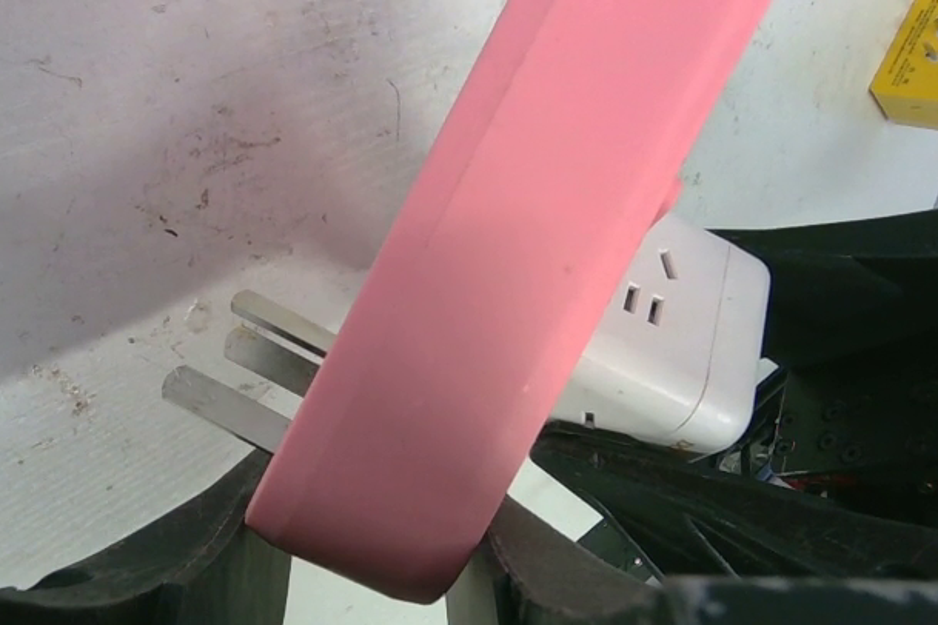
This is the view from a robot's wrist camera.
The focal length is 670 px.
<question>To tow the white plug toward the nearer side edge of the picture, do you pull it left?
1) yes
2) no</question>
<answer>2</answer>
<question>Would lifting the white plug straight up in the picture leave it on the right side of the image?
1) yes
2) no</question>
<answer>1</answer>
